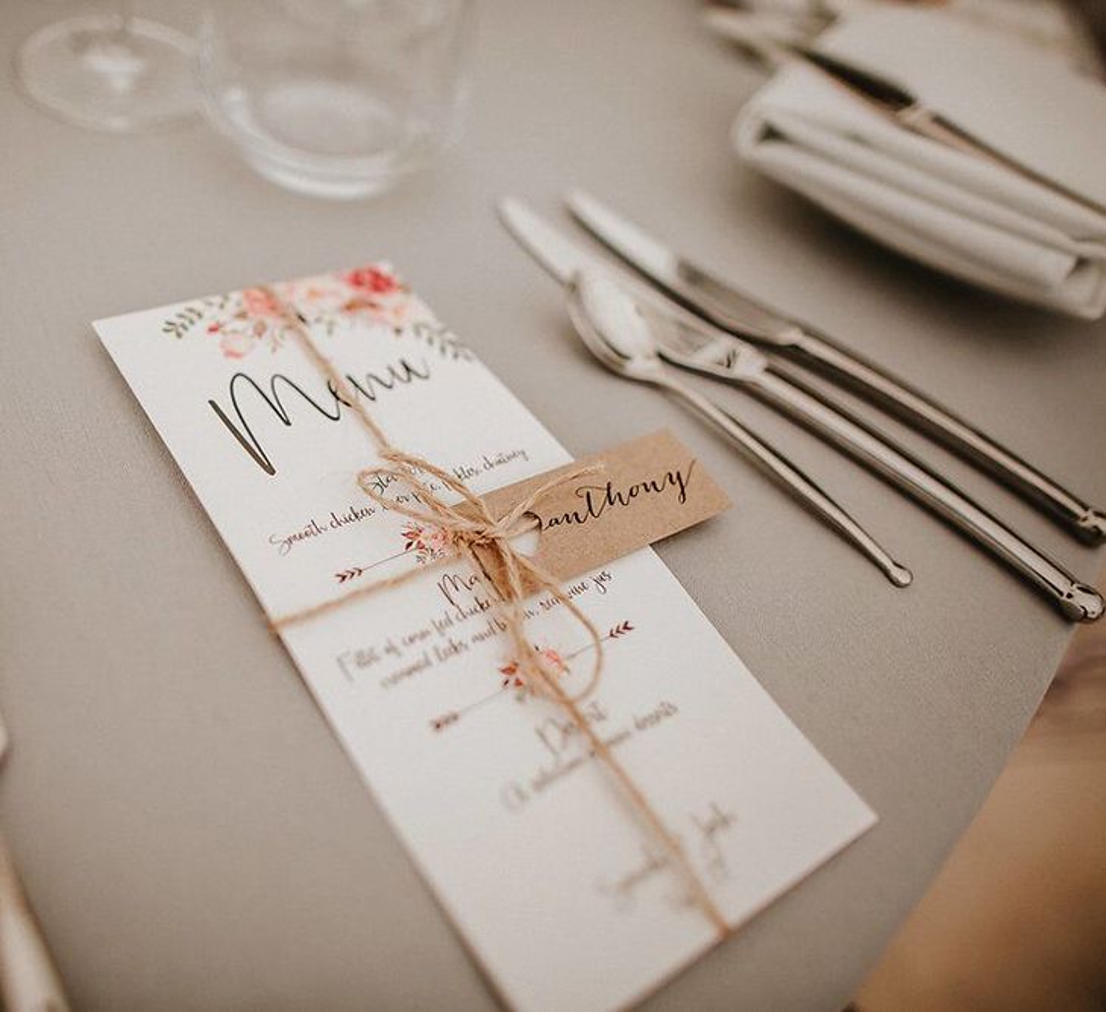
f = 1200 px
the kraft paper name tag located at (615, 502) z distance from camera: 11.6 inches
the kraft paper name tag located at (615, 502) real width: 1.0 inches
